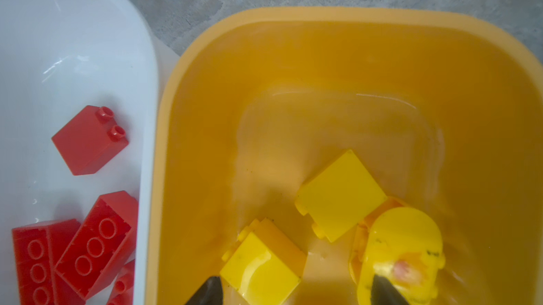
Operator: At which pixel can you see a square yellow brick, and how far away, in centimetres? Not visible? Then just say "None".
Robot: (262, 273), 13.3 cm
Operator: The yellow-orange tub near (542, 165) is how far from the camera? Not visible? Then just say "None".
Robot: Approx. 8.7 cm
